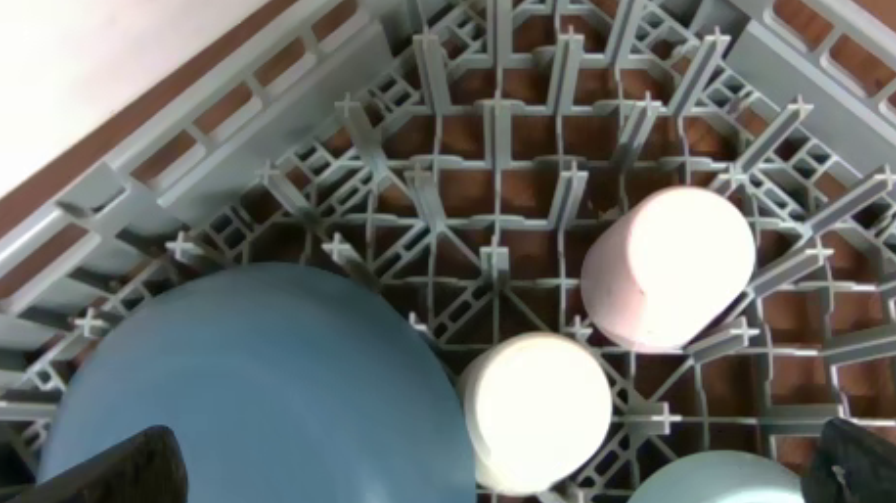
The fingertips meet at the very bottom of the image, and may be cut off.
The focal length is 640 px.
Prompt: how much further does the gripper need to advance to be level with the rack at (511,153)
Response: around 31.3 cm

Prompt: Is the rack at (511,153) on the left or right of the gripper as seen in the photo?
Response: right

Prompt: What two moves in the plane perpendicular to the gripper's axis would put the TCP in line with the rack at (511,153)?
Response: right by 1.4 cm; down by 4.0 cm

